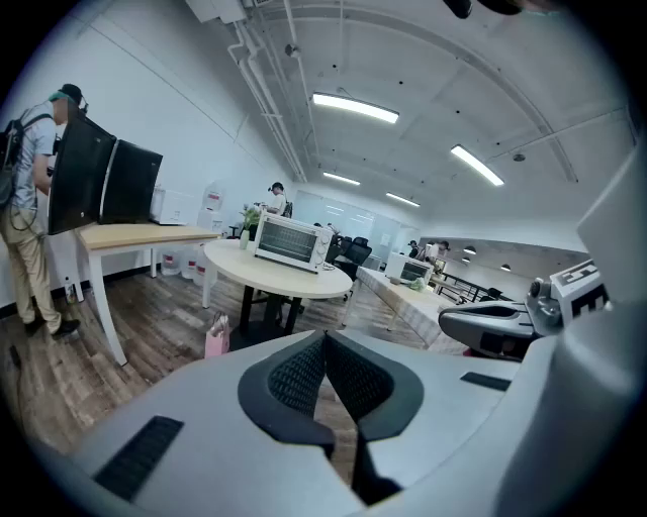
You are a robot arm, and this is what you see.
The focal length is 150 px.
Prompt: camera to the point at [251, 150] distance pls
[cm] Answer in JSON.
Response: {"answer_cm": 286.7}

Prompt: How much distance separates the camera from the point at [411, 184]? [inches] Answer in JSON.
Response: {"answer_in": 228.5}

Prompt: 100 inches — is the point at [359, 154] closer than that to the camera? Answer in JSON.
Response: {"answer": false}

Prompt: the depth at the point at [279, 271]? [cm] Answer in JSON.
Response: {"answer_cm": 84.9}

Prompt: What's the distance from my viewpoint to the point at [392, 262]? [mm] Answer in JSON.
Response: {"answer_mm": 1726}

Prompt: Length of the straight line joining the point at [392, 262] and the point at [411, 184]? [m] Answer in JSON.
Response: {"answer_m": 6.005}

